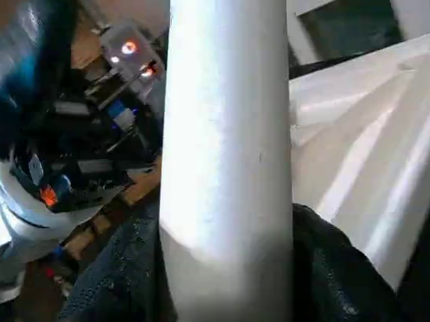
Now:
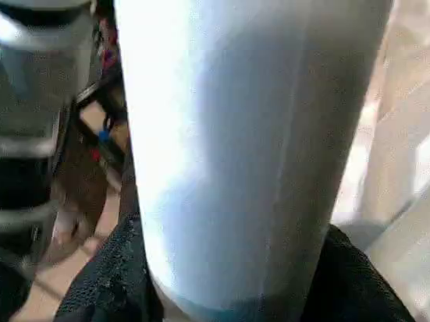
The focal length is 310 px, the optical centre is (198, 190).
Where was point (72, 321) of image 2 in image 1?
on the gripper
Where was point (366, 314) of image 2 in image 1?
on the gripper
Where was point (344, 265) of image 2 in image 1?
on the gripper
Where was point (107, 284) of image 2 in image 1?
on the gripper
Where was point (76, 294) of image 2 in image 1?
on the gripper
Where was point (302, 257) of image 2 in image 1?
on the gripper
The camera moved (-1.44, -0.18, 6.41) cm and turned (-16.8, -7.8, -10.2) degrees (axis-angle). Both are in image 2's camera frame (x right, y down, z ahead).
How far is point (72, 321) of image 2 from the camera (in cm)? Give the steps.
In image 1: it moves with the camera, so can't triangulate
Depth by eye ≈ 5.6 cm
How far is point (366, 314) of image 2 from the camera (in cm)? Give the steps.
In image 1: it moves with the camera, so can't triangulate
Depth by eye ≈ 6.2 cm
